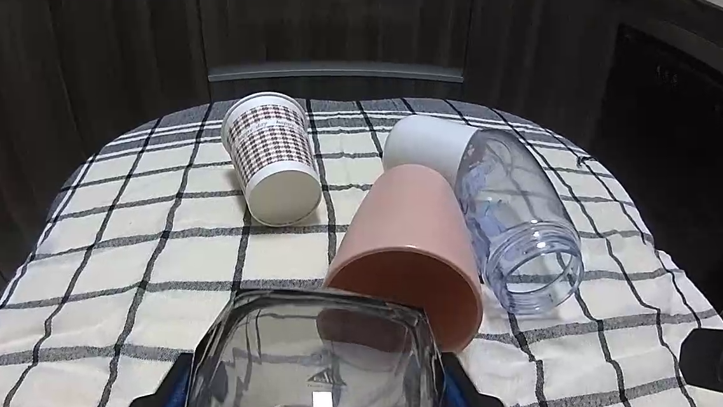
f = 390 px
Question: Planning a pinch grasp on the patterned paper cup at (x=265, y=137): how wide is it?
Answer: 2.2 inches

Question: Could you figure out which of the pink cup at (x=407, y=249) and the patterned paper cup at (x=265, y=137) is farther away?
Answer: The patterned paper cup

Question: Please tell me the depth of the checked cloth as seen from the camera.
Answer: 10.6 inches

